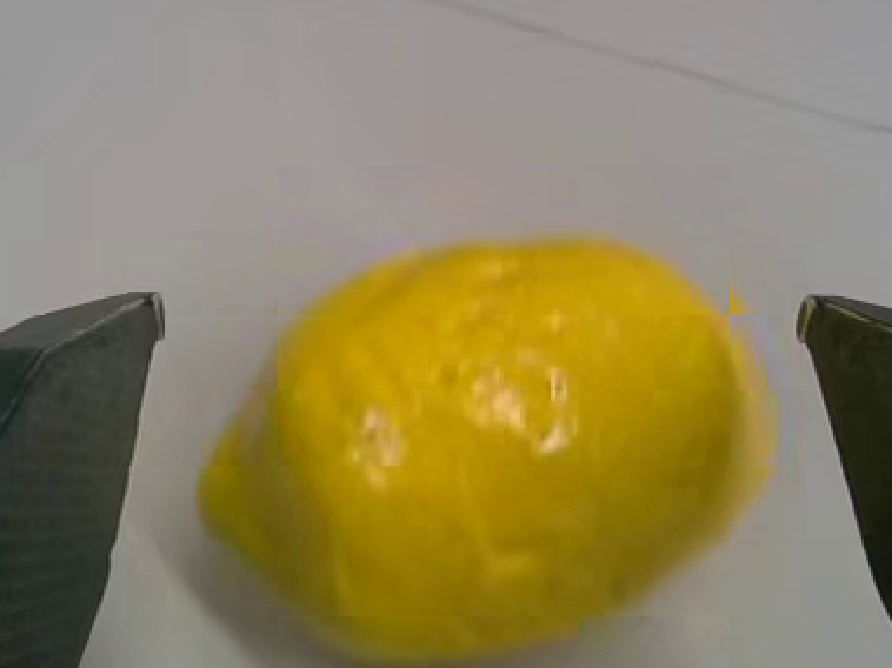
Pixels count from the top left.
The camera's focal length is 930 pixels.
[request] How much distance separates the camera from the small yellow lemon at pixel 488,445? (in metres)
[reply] 0.103 metres
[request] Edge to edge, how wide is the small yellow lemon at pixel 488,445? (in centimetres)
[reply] 6.4 centimetres
